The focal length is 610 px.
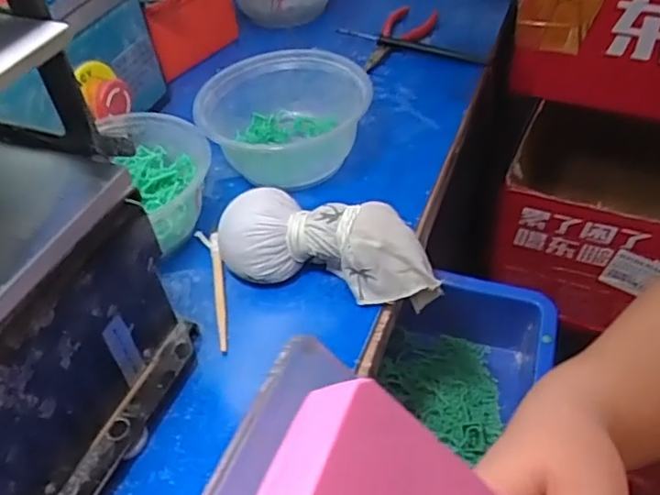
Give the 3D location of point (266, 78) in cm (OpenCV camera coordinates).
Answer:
(-5.4, -14.4, 51.9)

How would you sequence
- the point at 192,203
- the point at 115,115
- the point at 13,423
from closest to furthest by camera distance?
the point at 13,423, the point at 192,203, the point at 115,115

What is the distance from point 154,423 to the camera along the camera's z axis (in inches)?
13.76

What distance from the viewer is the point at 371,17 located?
2.448 feet

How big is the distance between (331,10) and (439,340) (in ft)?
1.284

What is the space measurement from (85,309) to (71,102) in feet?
0.319

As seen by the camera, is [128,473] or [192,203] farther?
[192,203]

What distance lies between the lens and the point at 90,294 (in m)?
0.294

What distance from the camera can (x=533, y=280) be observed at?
2.172ft

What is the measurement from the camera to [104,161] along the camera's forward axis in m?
0.287

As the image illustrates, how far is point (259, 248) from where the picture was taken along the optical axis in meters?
0.396

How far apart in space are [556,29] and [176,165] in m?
0.427

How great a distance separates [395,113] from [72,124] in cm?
32.3

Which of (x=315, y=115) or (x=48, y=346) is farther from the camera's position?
(x=315, y=115)

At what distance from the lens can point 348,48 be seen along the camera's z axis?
621mm

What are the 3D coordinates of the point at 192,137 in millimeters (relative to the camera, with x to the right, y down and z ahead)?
(-104, -83, 459)

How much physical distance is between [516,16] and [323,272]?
381 mm

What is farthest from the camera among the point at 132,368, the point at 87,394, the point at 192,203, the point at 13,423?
the point at 192,203

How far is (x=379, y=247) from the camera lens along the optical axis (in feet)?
1.259

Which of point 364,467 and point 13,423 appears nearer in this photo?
point 364,467

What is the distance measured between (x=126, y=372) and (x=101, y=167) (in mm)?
123

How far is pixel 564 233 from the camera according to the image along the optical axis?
0.608 m

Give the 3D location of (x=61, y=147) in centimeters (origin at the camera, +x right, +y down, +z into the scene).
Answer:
(-12.8, -4.8, 29.1)
